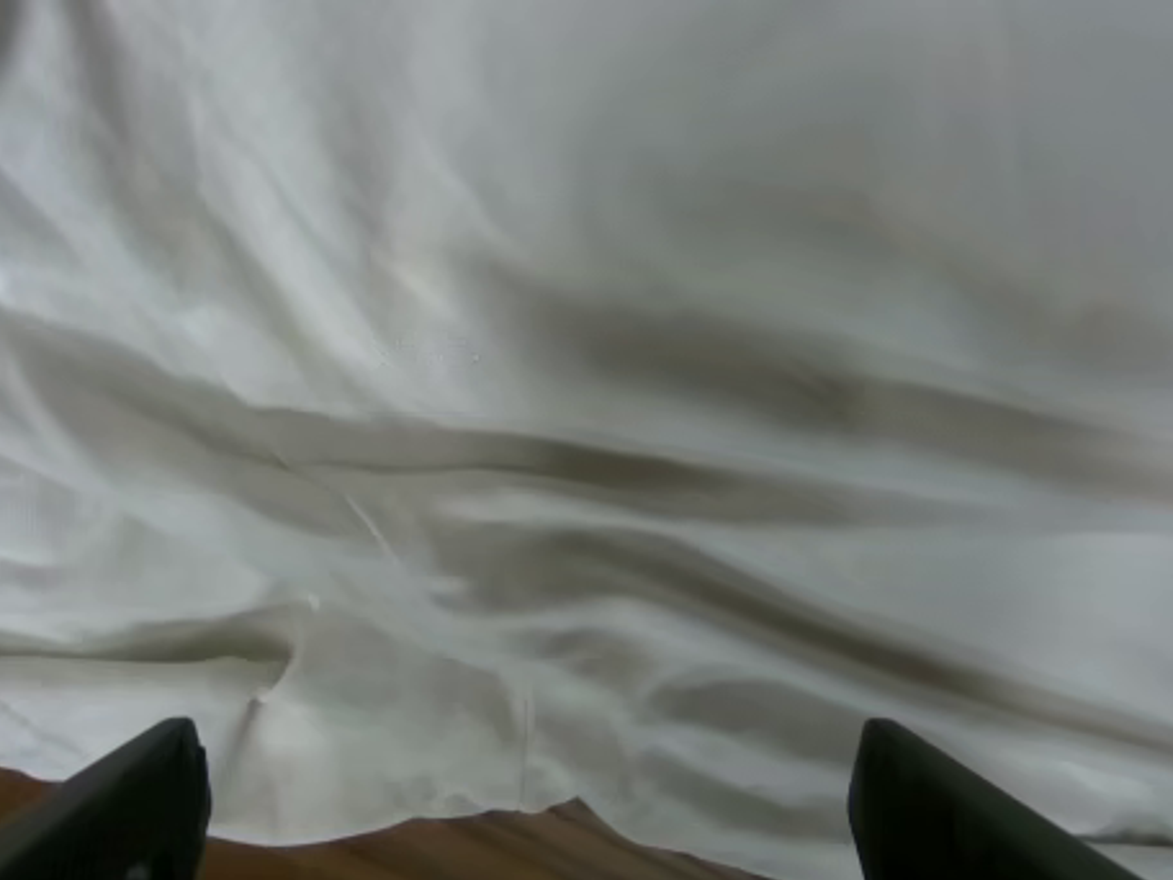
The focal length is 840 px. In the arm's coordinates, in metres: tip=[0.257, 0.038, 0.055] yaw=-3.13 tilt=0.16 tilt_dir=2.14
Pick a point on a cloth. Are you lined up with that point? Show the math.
Cloth: pixel (526, 400)
Where the gripper would land: (503, 440)
Offset right in the picture ≈ 0.004 m
Offset up in the picture ≈ 0.008 m
Picture right, in the arm's axes = (cos(yaw), sin(yaw)) = (cos(-3.13), sin(-3.13)) = (-1.000, -0.012)
Picture up, in the arm's axes = (-sin(yaw), cos(yaw)) = (0.012, -1.000)
Move = offset right × picture right + offset up × picture up = 0.004 × (-1.000, -0.012) + 0.008 × (0.012, -1.000) = (-0.004, -0.008) m
Goal = tip + move = (0.257, 0.038) + (-0.004, -0.008) = (0.253, 0.030) m
Length of the move = √((-0.004)² + (-0.008)²) = 0.009 m
Lined up (within 0.02 m)? 0.009 < 0.02, so yes
